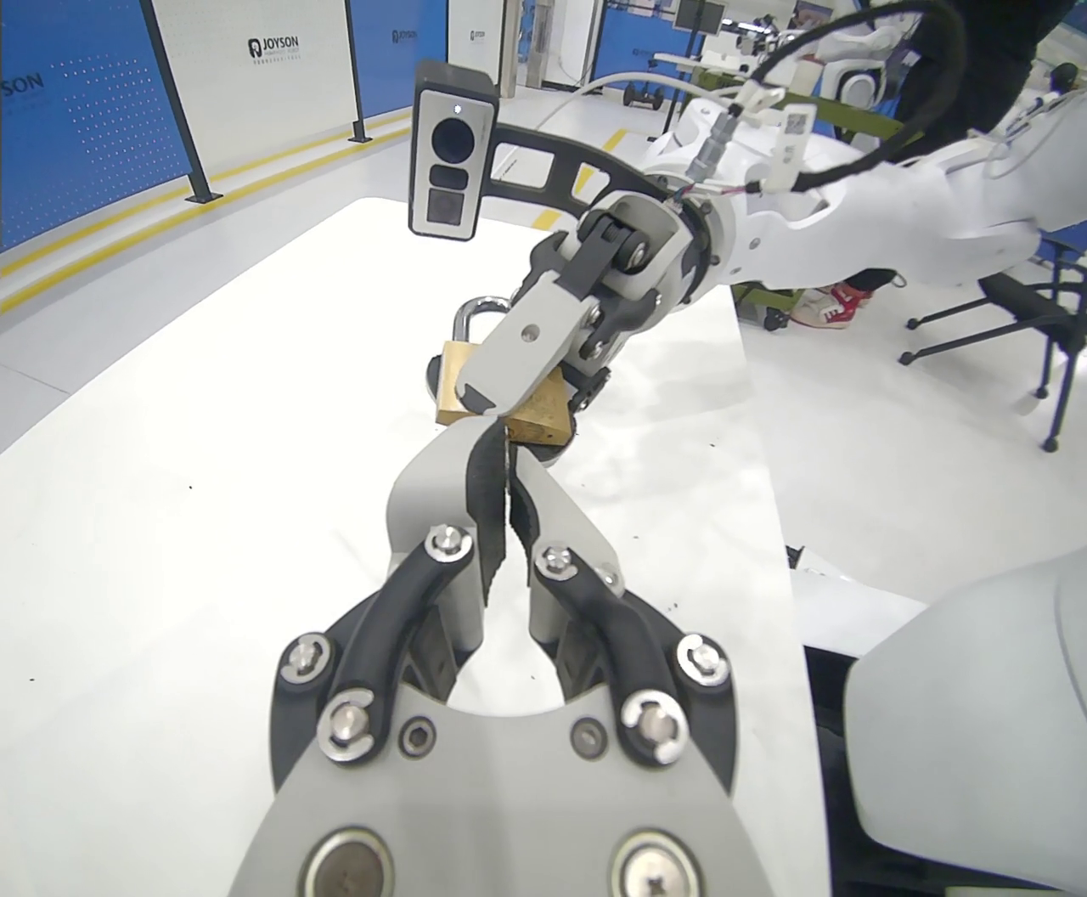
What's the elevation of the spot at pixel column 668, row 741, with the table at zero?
18.7 cm
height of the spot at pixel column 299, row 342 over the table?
0.0 cm
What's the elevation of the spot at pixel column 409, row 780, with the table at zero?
18.3 cm
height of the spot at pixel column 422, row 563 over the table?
17.3 cm
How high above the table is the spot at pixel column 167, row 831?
0.0 cm
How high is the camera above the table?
25.3 cm
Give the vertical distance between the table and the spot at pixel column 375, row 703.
18.0 cm
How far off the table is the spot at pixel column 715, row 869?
18.9 cm
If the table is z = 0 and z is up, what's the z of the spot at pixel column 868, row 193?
19.8 cm
